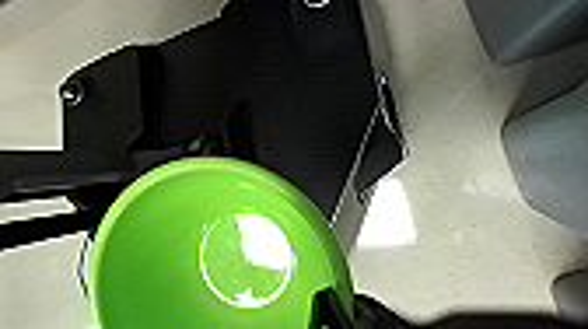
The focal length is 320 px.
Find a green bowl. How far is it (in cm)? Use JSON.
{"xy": [218, 257], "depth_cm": 18.6}
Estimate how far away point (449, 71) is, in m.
0.669
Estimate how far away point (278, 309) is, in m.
0.177
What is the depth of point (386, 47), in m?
0.709
